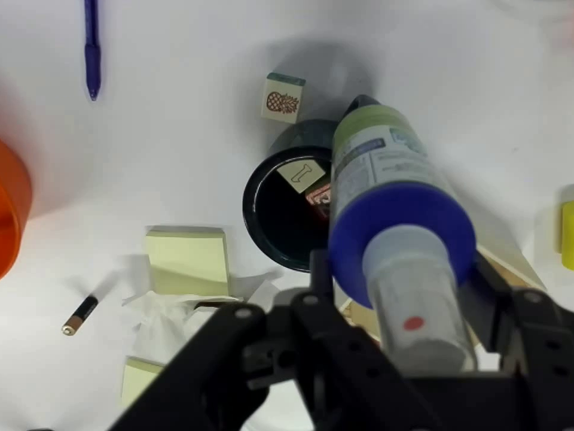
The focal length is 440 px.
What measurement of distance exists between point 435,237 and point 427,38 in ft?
0.83

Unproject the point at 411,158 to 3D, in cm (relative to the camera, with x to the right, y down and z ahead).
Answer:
(5.0, -2.3, 17.3)

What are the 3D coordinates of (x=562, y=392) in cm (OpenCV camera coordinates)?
(5.0, 3.2, 7.7)

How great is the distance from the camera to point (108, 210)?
44.9 cm

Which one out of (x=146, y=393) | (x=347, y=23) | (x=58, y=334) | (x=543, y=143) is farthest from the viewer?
(x=58, y=334)

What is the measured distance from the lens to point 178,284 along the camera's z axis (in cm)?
46.0

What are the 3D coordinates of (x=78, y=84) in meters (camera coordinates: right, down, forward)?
(-0.179, -0.113, 0.393)

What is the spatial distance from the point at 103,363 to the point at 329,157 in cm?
42.0

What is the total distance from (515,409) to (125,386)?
0.55 m

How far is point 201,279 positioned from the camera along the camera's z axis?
460mm

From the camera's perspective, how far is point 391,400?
7.6cm

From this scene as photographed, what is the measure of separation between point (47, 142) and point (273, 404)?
1.281 ft

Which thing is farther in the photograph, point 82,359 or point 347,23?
point 82,359

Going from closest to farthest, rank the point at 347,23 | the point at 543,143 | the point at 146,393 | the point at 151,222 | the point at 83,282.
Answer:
the point at 146,393, the point at 347,23, the point at 543,143, the point at 151,222, the point at 83,282

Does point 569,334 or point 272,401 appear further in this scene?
point 272,401

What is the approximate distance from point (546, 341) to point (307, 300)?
6.0 centimetres

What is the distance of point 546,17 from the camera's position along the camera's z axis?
322mm

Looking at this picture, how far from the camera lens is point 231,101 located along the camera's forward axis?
0.38 metres

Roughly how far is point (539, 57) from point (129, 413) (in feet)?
1.23

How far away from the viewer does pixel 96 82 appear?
384mm

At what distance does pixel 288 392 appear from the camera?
1.778ft

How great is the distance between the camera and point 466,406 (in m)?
0.08

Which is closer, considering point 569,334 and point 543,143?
point 569,334
